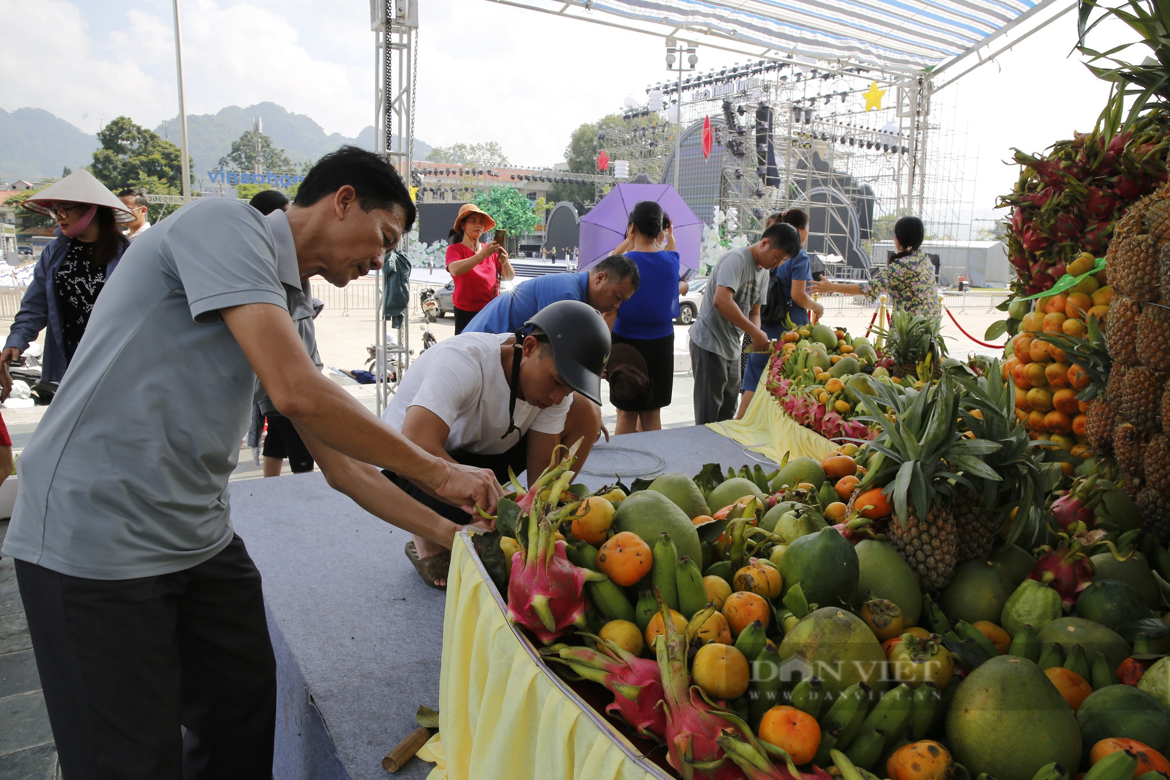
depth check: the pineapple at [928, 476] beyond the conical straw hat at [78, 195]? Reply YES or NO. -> NO.
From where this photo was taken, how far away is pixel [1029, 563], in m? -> 1.741 m.
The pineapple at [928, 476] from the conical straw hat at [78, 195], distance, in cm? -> 312.9 cm.
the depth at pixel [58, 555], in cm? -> 162.5 cm.
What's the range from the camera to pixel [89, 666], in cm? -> 164.8 cm.
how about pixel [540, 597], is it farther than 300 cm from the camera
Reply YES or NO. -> NO.
